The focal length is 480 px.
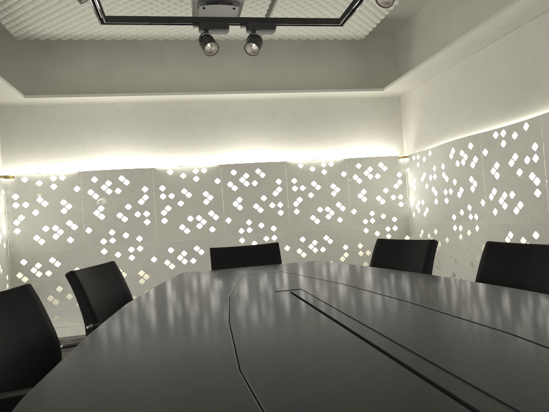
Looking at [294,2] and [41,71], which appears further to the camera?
[41,71]

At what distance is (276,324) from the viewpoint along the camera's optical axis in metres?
1.13

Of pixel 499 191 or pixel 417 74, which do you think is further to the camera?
pixel 417 74

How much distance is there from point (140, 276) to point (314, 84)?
2.41 meters

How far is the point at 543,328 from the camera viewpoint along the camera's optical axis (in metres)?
0.94

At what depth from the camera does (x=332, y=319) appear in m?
1.17

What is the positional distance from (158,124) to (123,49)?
0.74 metres

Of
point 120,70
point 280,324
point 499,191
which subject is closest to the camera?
point 280,324

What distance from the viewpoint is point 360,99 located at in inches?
185

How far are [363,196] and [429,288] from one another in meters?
3.09

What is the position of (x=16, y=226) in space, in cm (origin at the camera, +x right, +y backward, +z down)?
(-213, -393, 17)

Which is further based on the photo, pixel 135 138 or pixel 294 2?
pixel 135 138

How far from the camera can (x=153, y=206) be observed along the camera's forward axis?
4.15 metres

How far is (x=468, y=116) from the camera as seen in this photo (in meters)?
3.68

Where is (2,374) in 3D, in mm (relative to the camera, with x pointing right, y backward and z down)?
(-697, -1218, 432)

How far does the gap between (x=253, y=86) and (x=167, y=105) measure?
826 mm

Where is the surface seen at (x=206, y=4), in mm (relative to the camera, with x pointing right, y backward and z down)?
(-429, -3007, -1277)

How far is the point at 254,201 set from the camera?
14.2 feet

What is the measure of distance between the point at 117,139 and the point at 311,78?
6.27ft

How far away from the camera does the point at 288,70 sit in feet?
15.0

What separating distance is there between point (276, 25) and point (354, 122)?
1973mm

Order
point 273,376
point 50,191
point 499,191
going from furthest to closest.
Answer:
point 50,191 > point 499,191 > point 273,376

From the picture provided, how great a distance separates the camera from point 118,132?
4.25 m
